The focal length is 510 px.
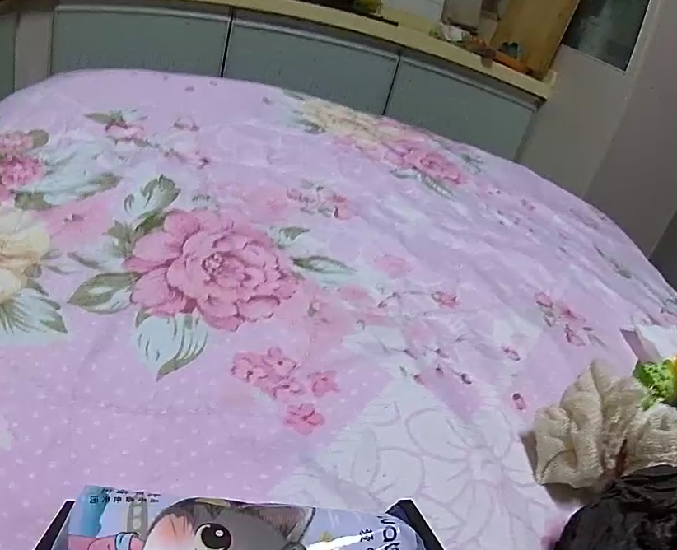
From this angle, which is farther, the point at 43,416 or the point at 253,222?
the point at 253,222

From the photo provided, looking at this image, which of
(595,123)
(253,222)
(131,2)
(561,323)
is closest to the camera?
(253,222)

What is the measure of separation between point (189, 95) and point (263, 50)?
0.68 meters

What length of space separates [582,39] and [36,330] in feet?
4.15

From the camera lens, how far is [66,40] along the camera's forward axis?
0.86 metres

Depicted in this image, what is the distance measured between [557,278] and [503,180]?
0.17 meters

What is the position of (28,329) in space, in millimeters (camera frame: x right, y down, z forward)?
(-107, 16, 153)

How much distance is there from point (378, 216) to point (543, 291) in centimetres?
11.4

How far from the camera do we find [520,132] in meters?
1.19

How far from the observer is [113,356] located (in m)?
0.16

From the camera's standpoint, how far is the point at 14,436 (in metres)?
0.12

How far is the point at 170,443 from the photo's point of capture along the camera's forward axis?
0.448 feet

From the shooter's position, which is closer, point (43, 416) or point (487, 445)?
point (43, 416)

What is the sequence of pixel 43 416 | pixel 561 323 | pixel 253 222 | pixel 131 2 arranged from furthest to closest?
pixel 131 2 → pixel 561 323 → pixel 253 222 → pixel 43 416

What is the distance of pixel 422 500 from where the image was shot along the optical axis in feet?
0.48

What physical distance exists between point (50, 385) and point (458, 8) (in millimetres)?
1631

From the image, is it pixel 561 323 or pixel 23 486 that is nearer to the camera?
pixel 23 486

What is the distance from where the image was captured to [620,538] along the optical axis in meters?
0.12

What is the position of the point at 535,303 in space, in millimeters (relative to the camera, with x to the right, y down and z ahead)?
(119, 12, 291)

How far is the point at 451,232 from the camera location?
327mm

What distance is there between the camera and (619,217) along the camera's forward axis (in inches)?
41.03

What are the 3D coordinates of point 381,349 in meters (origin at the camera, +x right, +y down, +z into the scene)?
(0.018, 0.029, 0.203)

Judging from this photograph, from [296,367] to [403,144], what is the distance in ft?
1.04
